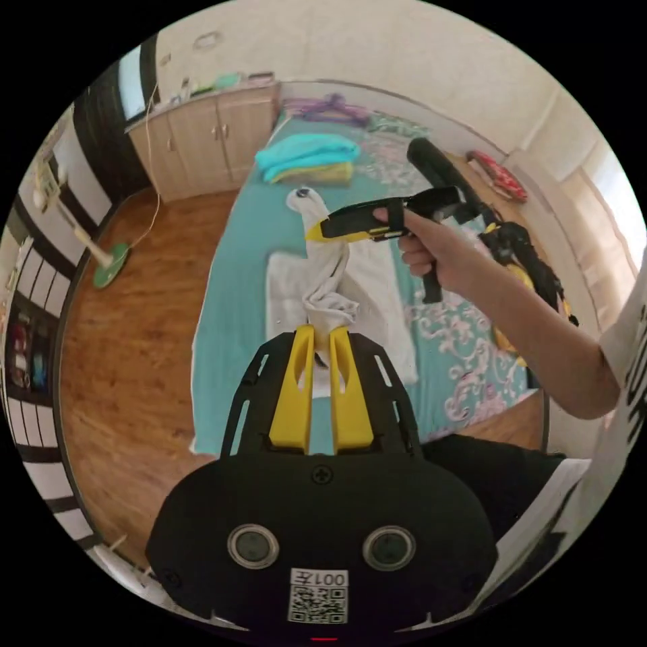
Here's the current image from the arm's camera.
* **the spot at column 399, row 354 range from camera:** 0.410 m
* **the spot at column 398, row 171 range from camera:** 0.736 m
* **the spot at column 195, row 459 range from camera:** 0.732 m
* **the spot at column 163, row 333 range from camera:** 0.899 m
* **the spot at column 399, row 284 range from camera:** 0.481 m
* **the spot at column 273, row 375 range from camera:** 0.085 m
